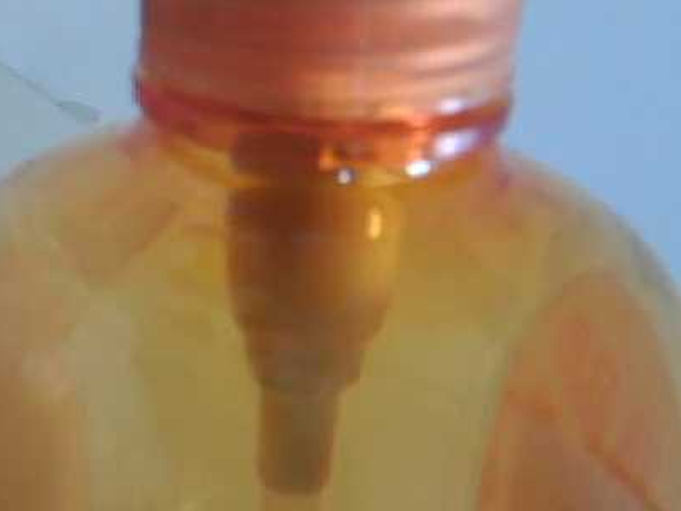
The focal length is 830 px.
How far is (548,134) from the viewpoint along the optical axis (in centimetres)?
39.9

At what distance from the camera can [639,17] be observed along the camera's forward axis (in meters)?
0.368

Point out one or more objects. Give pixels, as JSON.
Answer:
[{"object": "bottle", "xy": [311, 447]}]

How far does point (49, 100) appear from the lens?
42.3cm

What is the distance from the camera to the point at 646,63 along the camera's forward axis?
1.236 feet

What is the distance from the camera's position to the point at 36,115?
408 mm

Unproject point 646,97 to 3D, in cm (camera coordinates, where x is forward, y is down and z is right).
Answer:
(38.4, -7.1, 13.6)

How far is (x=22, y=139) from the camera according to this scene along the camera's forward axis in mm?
389

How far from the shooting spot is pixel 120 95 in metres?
0.418

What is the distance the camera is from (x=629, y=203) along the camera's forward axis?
41.1 centimetres

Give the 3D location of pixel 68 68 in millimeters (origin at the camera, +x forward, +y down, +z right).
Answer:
(413, -94, -137)
